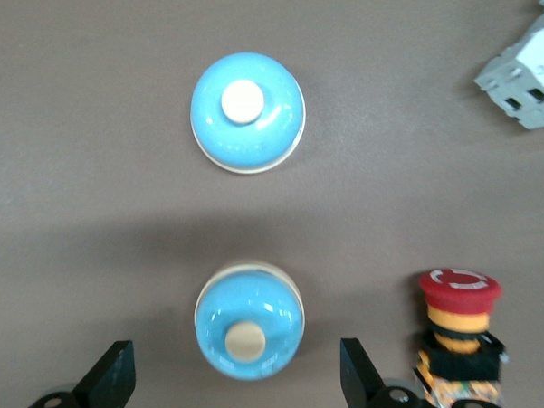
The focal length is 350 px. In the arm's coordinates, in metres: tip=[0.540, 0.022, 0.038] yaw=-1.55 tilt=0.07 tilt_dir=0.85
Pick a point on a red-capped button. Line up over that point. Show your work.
Red-capped button: at (453, 289)
Where the gripper would land: (239, 336)
Gap right in the image ~ 0.109 m
Gap up in the image ~ 0.021 m
Image right, in the arm's axes = (cos(yaw), sin(yaw)) = (cos(-1.55), sin(-1.55)) = (0.021, -1.000)
Image up, in the arm's axes = (-sin(yaw), cos(yaw)) = (1.000, 0.021)
Move = gap right * image right + gap up * image up = 0.109 * (0.021, -1.000) + 0.021 * (1.000, 0.021) = (0.023, -0.109) m
Target = tip + move = (0.540, 0.022) + (0.023, -0.109) = (0.563, -0.087) m
Length of the move = sqrt(0.023**2 + (-0.109)**2) = 0.111 m
Lined up before the move (within 0.02 m)? 0.111 >= 0.02, so no
